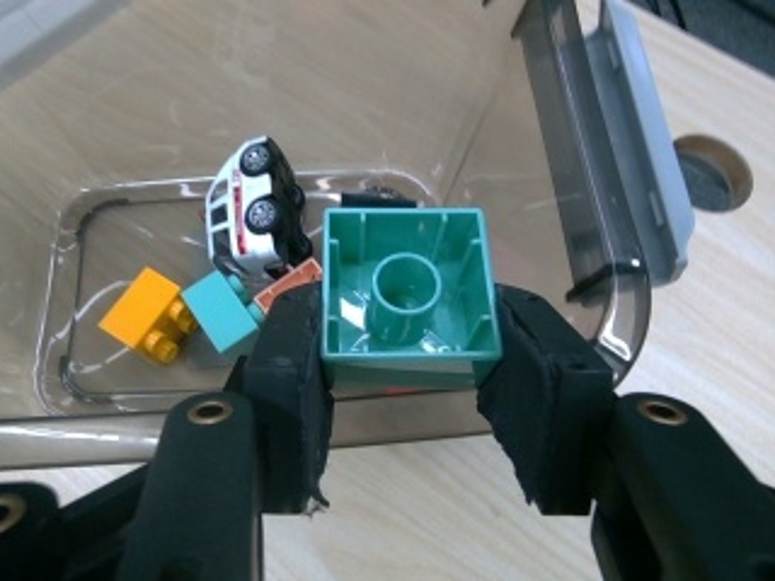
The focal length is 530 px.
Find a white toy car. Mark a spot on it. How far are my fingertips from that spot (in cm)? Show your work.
Where the fingertips would meet: at (401, 320), depth ≈ 11.2 cm
White toy car: at (260, 243), depth ≈ 21.7 cm
Ahead = object depth - fingertip depth = 21.7 - 11.2 = 10.5 cm
Right of the fingertips ≈ -5.0 cm
Down from the fingertips ≈ -2.6 cm
Distance = √(ahead² + right² + down²) = √(10.5² + (-5.0)² + (-2.6)²) = 11.9 cm
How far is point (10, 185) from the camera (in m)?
0.237
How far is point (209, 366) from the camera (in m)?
0.244
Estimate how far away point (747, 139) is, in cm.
29.6
